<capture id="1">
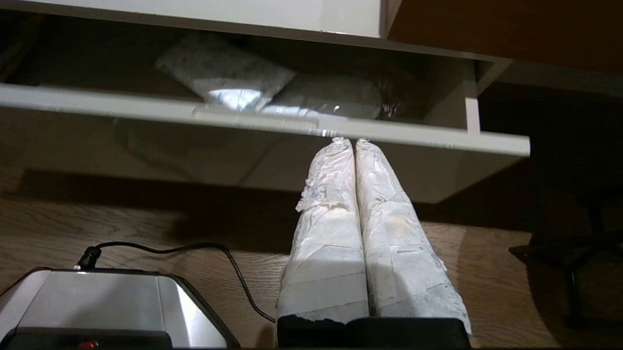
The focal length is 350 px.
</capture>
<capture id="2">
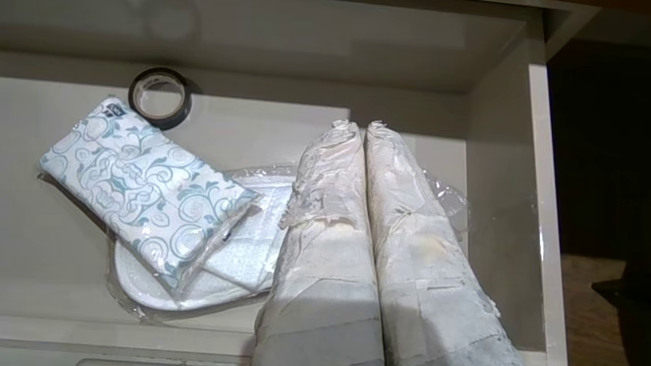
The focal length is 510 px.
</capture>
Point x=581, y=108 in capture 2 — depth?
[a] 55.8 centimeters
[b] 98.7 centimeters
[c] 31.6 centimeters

b

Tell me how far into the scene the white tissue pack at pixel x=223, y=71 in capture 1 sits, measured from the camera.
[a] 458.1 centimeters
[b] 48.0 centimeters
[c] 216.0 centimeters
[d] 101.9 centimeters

b

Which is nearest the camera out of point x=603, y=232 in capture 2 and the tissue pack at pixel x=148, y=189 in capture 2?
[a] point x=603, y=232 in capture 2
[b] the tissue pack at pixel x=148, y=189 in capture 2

b

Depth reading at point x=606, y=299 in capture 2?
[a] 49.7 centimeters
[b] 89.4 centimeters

b

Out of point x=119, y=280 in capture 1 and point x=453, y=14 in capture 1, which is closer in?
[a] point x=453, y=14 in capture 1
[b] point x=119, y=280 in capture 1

a

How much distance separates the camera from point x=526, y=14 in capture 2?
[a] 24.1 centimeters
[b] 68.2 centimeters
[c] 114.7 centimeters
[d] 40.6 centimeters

d

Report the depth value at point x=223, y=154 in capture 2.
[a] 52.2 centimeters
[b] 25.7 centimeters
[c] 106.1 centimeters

a

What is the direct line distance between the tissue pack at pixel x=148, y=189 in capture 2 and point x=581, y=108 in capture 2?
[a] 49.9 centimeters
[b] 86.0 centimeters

b

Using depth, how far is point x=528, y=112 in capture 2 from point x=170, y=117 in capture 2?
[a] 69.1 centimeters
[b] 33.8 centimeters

b

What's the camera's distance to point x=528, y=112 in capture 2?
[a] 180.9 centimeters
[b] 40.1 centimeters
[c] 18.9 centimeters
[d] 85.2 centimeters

b

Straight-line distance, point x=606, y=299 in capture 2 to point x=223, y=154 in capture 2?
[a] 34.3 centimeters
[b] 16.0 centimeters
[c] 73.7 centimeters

c

